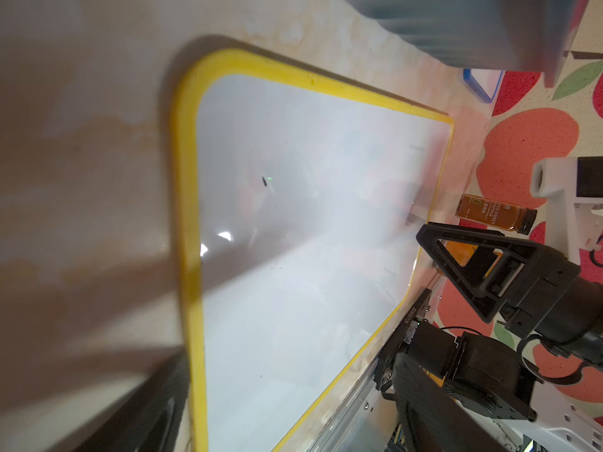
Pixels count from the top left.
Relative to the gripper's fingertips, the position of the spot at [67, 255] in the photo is higher.
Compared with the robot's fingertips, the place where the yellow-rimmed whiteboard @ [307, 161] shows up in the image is higher.
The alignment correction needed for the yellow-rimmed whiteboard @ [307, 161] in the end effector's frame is 0.6 centimetres to the right and 6.2 centimetres up.
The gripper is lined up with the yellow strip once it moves 1.8 centimetres to the left and 9.3 centimetres up.
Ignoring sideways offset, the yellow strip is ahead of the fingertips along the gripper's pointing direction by 1.7 centimetres.
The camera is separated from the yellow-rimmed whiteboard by 10.5 centimetres.
